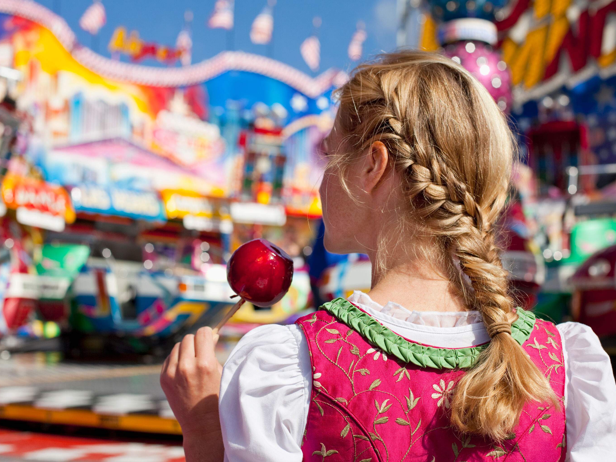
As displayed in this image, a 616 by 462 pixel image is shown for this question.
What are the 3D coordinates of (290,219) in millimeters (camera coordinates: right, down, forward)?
(-407, -269, 13610)

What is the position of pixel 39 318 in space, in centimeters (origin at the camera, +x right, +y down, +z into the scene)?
(-319, 105, 705)

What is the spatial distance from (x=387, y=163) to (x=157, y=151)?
1320 cm

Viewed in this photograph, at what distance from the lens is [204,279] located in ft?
16.6

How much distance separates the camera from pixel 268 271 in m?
0.97

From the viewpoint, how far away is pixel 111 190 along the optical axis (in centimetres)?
893

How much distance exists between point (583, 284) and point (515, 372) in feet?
13.6

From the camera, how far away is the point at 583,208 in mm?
6061

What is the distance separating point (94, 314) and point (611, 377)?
189 inches

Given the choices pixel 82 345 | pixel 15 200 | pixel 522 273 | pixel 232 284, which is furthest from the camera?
pixel 15 200

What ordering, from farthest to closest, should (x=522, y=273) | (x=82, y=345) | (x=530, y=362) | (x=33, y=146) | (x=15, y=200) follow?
(x=33, y=146) → (x=15, y=200) → (x=82, y=345) → (x=522, y=273) → (x=530, y=362)

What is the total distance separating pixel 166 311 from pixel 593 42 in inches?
403

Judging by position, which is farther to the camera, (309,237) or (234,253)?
(309,237)

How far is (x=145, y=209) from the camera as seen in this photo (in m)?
8.63

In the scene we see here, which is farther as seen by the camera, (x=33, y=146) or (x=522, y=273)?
(x=33, y=146)

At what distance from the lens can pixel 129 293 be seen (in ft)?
16.4

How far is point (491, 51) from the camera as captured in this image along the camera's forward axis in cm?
373

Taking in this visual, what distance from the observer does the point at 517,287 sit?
3548 mm

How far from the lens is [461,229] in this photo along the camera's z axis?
0.74m

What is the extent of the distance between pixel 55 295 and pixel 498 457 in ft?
21.7

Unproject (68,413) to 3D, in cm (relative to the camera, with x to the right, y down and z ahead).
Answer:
(-116, 88, 285)

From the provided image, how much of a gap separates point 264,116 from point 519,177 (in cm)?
1048

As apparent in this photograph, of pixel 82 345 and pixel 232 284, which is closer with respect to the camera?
pixel 232 284
